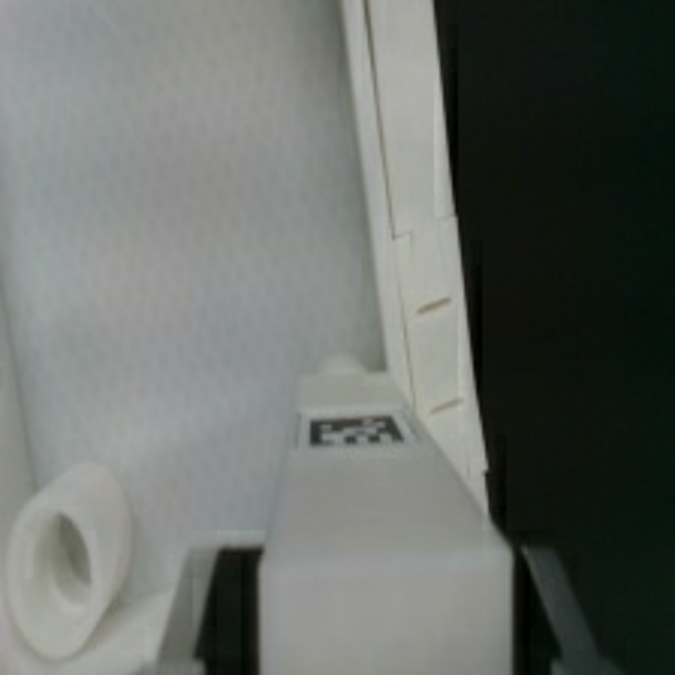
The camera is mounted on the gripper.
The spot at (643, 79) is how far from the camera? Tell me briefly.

Roughly 180mm.

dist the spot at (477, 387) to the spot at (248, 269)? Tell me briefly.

Around 93mm, point to point.

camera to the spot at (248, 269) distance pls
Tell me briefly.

Around 182mm.

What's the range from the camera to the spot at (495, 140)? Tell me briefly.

Maybe 181mm.

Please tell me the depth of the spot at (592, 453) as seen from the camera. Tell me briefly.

Approximately 188mm.

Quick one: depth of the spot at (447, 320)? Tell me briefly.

160mm, roughly.

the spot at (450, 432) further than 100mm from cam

Yes.

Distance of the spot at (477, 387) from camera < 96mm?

No.

